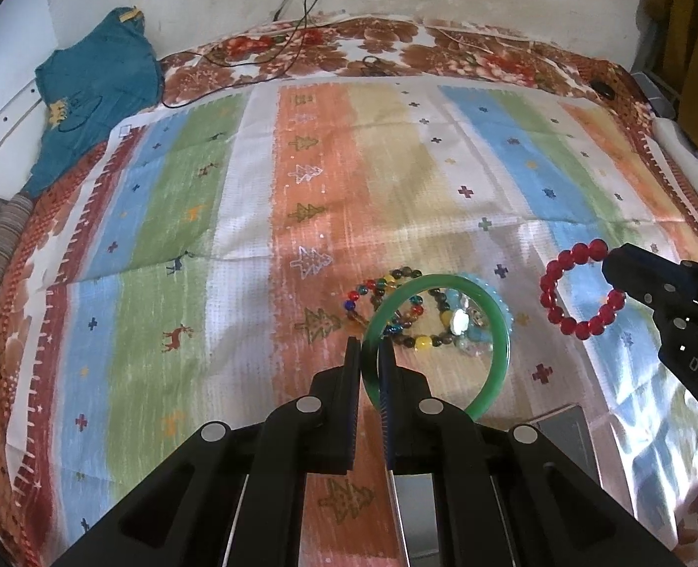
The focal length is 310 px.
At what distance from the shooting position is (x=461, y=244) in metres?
0.30

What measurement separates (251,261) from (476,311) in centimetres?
22.1

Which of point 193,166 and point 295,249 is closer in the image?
point 295,249

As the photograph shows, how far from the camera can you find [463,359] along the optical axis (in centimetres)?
24.4

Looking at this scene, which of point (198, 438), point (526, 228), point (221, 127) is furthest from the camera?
point (221, 127)

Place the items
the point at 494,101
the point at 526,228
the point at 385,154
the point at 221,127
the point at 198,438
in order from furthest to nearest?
the point at 494,101 → the point at 221,127 → the point at 385,154 → the point at 526,228 → the point at 198,438

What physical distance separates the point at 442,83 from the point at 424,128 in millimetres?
228

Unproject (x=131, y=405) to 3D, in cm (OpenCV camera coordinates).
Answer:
(-20.4, 11.5, 21.4)

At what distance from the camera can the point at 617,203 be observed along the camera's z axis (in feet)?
1.13

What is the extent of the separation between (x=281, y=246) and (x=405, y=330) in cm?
14.8

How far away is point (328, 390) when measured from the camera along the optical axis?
0.09 meters

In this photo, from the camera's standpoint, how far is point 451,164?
364mm

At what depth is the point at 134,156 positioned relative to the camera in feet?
1.37

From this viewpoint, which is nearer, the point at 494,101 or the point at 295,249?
the point at 295,249

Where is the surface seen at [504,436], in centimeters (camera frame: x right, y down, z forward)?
(4.1, 4.1, 6.6)

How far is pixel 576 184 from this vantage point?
0.36 metres

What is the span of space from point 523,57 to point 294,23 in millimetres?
646

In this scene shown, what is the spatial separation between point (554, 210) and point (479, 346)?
231 millimetres

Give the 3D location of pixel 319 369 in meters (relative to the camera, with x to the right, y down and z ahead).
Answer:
(-0.024, 0.070, 0.239)

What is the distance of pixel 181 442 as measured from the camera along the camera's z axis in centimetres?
20.1

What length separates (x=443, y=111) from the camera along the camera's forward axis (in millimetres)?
445

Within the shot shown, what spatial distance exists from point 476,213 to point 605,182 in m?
0.32

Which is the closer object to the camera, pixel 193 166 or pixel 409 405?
pixel 409 405
